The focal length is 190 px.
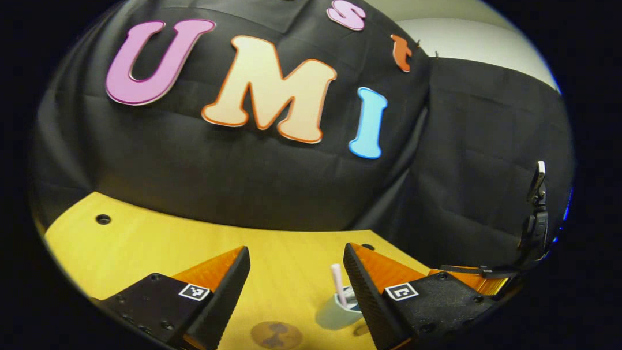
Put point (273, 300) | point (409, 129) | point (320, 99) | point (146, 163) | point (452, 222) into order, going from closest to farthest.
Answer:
1. point (273, 300)
2. point (146, 163)
3. point (320, 99)
4. point (452, 222)
5. point (409, 129)

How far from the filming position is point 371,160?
26.26 inches

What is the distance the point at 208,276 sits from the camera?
8.2 cm

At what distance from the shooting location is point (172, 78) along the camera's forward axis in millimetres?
292

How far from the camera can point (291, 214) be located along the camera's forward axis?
0.575 m

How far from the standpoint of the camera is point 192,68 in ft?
1.041

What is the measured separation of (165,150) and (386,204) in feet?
2.791

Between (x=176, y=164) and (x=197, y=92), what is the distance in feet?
0.710

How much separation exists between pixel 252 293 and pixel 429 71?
1.327 metres

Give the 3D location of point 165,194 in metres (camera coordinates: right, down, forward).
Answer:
(-0.396, 0.066, 0.389)

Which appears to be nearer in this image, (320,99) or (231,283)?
(231,283)

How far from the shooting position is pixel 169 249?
280mm

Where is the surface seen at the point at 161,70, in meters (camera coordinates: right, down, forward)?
(-0.356, -0.286, 0.264)

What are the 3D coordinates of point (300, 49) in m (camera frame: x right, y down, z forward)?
(-0.025, -0.431, 0.440)

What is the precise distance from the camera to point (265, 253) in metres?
0.407

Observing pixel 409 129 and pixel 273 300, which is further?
pixel 409 129

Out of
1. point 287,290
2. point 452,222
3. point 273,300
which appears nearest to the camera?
point 273,300

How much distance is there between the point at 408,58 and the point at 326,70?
55.5 centimetres

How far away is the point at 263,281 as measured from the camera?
306 millimetres

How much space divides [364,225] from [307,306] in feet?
1.837

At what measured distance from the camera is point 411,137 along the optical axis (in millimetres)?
775

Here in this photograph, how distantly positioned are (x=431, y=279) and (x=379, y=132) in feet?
2.168

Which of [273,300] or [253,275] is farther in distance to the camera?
[253,275]
